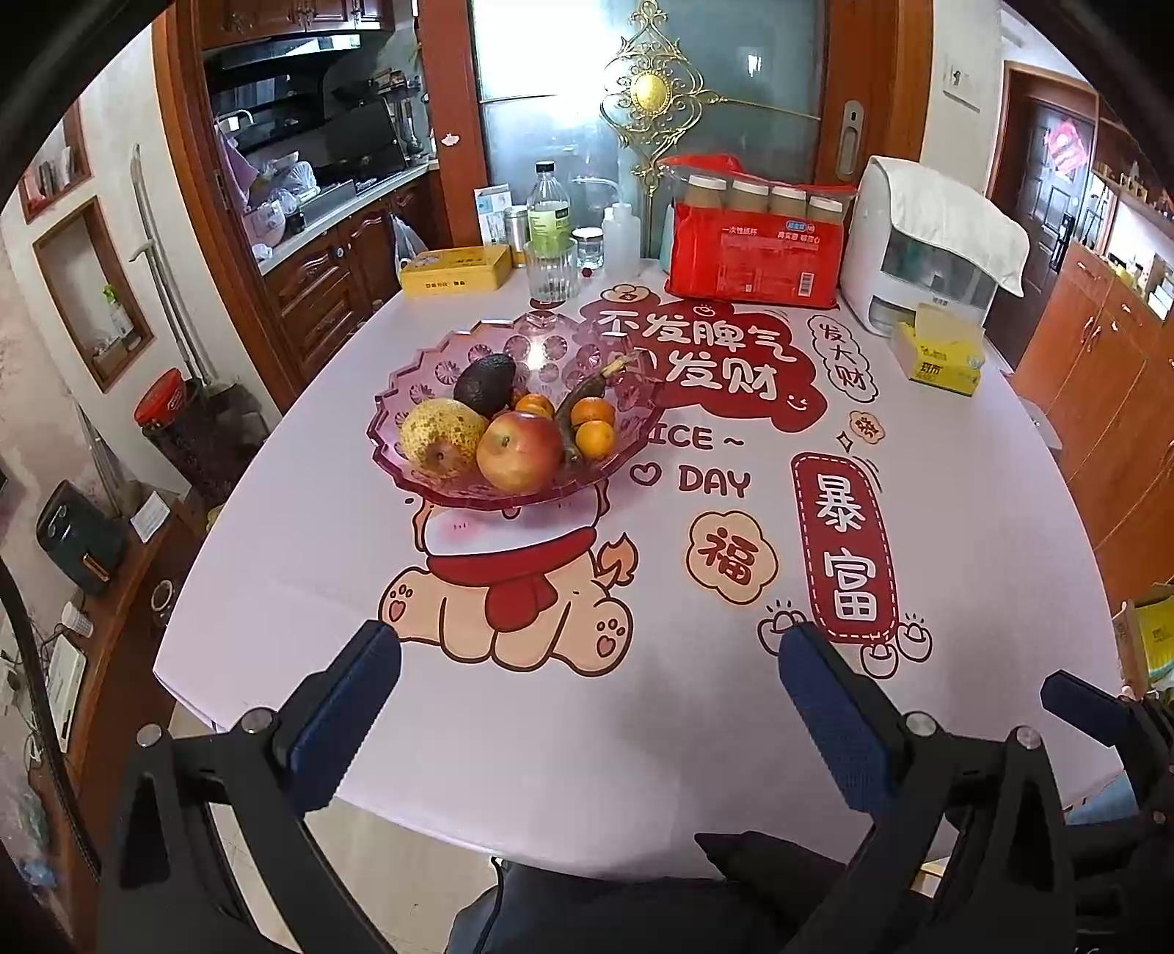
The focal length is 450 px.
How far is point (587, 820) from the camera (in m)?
0.247
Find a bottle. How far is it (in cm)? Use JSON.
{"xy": [549, 206], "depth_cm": 63.6}
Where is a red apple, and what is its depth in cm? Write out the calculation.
Position in the image: (519, 450)
Edge pixels: (476, 446), (561, 461)
Size in pixels = √((561 - 476)² + (461 - 446)²) = 86 px
Physical size ≈ 6.9 cm
Distance from the camera = focal length × physical size / size in pixels = 450 × 6.9 / 86 = 36.1 cm
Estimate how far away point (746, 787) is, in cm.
25.3
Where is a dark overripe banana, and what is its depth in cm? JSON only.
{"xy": [566, 411], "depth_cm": 42.4}
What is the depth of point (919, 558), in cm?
35.2
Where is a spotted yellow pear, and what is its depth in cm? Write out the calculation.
Position in the image: (441, 435)
Edge pixels: (422, 471), (460, 402)
Size in pixels = √((460 - 422)² + (471 - 402)²) = 79 px
Physical size ≈ 6.5 cm
Distance from the camera = focal length × physical size / size in pixels = 450 × 6.5 / 79 = 37.0 cm
